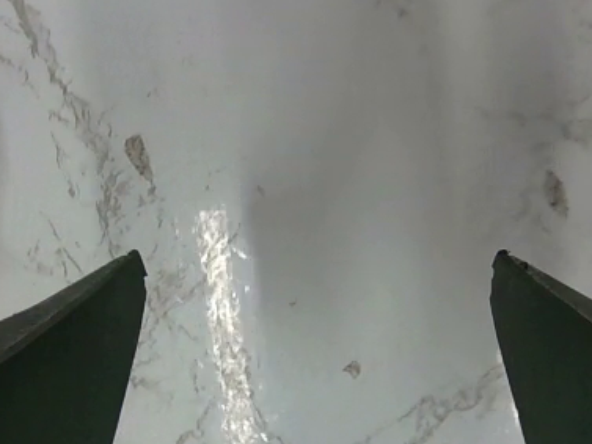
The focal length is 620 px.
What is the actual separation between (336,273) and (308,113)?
0.050 meters

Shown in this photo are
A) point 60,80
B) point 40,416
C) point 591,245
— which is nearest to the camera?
point 40,416

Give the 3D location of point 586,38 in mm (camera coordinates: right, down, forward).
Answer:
(82, -52, 166)

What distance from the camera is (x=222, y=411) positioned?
0.204 m

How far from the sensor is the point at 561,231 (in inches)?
6.87

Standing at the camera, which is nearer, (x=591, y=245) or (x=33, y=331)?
(x=33, y=331)

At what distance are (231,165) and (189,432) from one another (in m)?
0.090

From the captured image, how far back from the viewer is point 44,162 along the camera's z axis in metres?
0.205

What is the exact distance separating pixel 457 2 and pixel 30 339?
0.461 ft

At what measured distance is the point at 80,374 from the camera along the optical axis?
0.374 ft

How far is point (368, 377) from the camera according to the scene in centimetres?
19.2

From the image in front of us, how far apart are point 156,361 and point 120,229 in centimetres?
4.5

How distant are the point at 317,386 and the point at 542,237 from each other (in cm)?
8.3

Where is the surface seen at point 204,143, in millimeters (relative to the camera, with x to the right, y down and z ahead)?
(-28, -25, 193)

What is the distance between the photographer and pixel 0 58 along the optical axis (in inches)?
8.01

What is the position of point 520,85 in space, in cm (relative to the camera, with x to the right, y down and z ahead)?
(6.5, -3.9, 17.1)

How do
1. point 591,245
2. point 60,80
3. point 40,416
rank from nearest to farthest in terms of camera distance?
point 40,416, point 591,245, point 60,80

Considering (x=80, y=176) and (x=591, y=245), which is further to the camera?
(x=80, y=176)

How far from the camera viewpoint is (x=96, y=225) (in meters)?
0.204

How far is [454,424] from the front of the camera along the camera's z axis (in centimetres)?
18.9

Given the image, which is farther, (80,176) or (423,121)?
(80,176)

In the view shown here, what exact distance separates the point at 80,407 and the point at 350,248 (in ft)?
0.314

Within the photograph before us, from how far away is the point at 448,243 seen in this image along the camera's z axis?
18.2 centimetres
